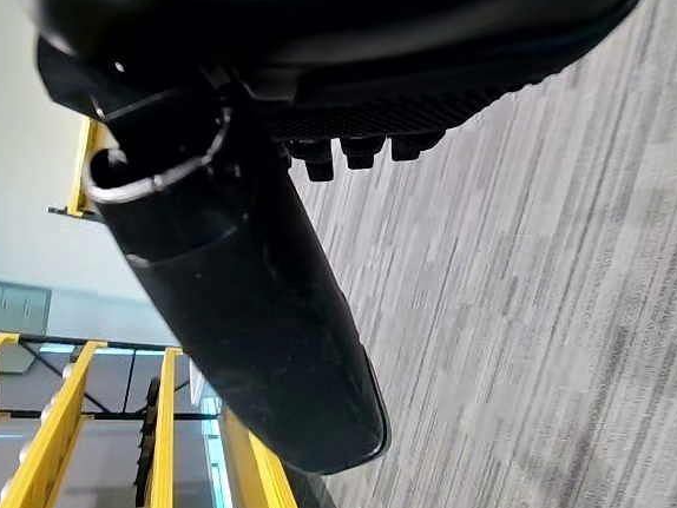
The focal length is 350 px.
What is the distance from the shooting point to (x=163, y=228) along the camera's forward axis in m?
0.059

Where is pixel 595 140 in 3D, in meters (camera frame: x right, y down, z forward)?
(0.469, -0.207, 0.678)

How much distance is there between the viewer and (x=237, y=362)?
7.2 cm

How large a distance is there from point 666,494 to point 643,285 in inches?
11.51

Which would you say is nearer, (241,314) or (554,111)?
(241,314)

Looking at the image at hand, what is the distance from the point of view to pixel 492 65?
65 millimetres

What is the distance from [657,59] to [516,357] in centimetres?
57.0

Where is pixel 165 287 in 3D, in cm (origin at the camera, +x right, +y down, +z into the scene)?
(-3.2, 0.6, 6.4)

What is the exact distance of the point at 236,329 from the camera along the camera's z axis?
6.9cm

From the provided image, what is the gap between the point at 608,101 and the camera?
0.669 metres

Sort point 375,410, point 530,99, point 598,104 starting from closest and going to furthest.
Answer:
point 375,410 → point 598,104 → point 530,99

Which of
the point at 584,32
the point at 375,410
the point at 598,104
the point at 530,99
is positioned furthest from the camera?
the point at 530,99

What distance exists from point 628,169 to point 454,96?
719 mm

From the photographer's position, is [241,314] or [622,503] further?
[622,503]

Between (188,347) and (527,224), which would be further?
(527,224)

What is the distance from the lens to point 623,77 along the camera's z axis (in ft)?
2.137

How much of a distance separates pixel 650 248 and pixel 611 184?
0.131 m

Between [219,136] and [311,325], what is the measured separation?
4.0 cm

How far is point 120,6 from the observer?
0.051 metres

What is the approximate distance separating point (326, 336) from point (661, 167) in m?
0.725

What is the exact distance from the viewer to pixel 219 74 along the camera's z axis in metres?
0.061

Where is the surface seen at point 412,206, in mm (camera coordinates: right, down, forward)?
(239, -153, 1172)

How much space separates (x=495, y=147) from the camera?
0.896 m
